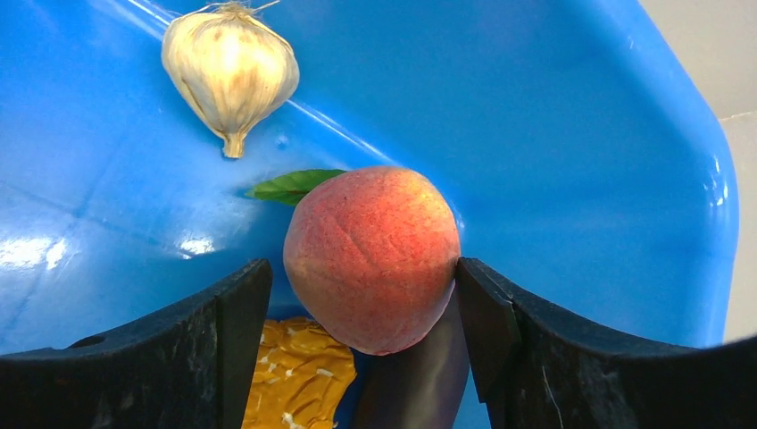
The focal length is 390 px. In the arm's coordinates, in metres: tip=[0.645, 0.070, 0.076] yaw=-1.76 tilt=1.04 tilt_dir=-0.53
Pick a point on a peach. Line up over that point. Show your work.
Peach: at (371, 243)
Where the gripper would land: (363, 264)
Offset right in the image ≈ -0.008 m, after correcting for the viewing angle (in raw pixels, the point is right of the landing spot)
Offset up in the image ≈ 0.009 m
Image right, in the arm's axes = (cos(yaw), sin(yaw)) = (cos(-1.76), sin(-1.76)) = (-0.188, -0.982)
Image up, in the arm's axes = (-sin(yaw), cos(yaw)) = (0.982, -0.188)
Move = offset right × image right + offset up × image up = -0.008 × (-0.188, -0.982) + 0.009 × (0.982, -0.188) = (0.010, 0.006) m
Target = tip + move = (0.645, 0.070) + (0.010, 0.006) = (0.655, 0.076) m
Length of the move = √(0.010² + 0.006²) = 0.012 m
Already lined up (within 0.02 m)? 0.012 < 0.02, so yes
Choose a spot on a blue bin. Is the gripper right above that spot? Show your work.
Blue bin: at (529, 98)
Where the gripper would land: (363, 264)
Offset right in the image ≈ 0.052 m
Offset up in the image ≈ 0.063 m
Image right, in the arm's axes = (cos(yaw), sin(yaw)) = (cos(-1.76), sin(-1.76)) = (-0.188, -0.982)
Image up, in the arm's axes = (-sin(yaw), cos(yaw)) = (0.982, -0.188)
Move = offset right × image right + offset up × image up = 0.052 × (-0.188, -0.982) + 0.063 × (0.982, -0.188) = (0.052, -0.063) m
Target = tip + move = (0.645, 0.070) + (0.052, -0.063) = (0.697, 0.007) m
Length of the move = √(0.052² + (-0.063)²) = 0.082 m
Lined up (within 0.02 m)? 0.082 ≥ 0.02, so no
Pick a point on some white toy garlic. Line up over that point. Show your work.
White toy garlic: at (229, 63)
Where the gripper would land: (363, 264)
Offset right in the image ≈ -0.051 m
Offset up in the image ≈ 0.070 m
Image right, in the arm's axes = (cos(yaw), sin(yaw)) = (cos(-1.76), sin(-1.76)) = (-0.188, -0.982)
Image up, in the arm's axes = (-sin(yaw), cos(yaw)) = (0.982, -0.188)
Move = offset right × image right + offset up × image up = -0.051 × (-0.188, -0.982) + 0.070 × (0.982, -0.188) = (0.078, 0.037) m
Target = tip + move = (0.645, 0.070) + (0.078, 0.037) = (0.723, 0.107) m
Length of the move = √(0.078² + 0.037²) = 0.086 m
Already lined up (within 0.02 m)? 0.086 ≥ 0.02, so no
